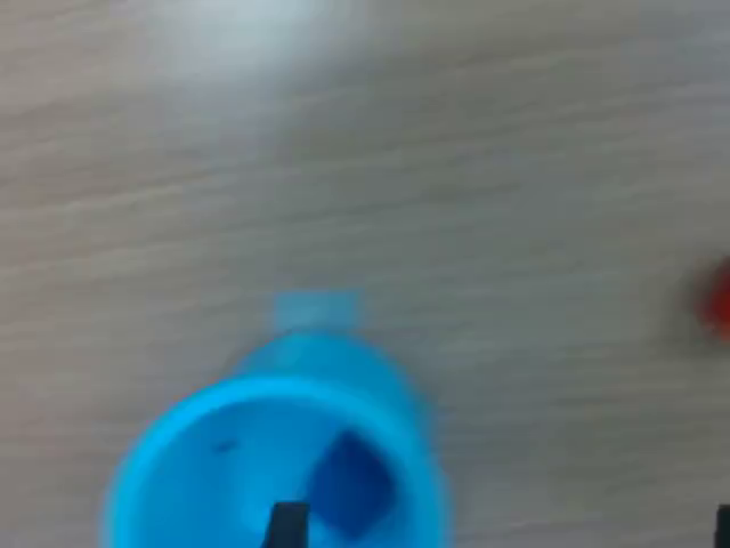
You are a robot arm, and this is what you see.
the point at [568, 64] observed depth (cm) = 24.4
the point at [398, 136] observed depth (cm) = 25.3
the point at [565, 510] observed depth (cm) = 28.0
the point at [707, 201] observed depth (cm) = 25.1
